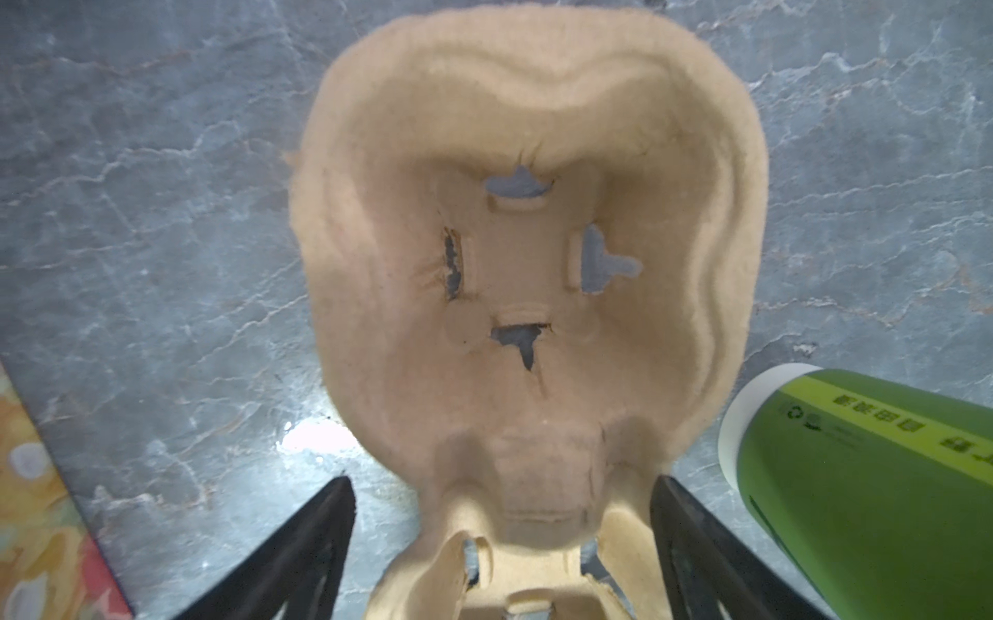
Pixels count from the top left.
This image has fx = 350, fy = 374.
If my eyes are on the green cup at pixel (860,483) and I'm where the camera is, should I glance right or left to spot the cup carrier at pixel (526,269)?
Left.

Suppose the picture is reflected across a vertical line. Would the cup carrier at pixel (526,269) then sit to the left or right of the green cup at pixel (860,483)?
Right.

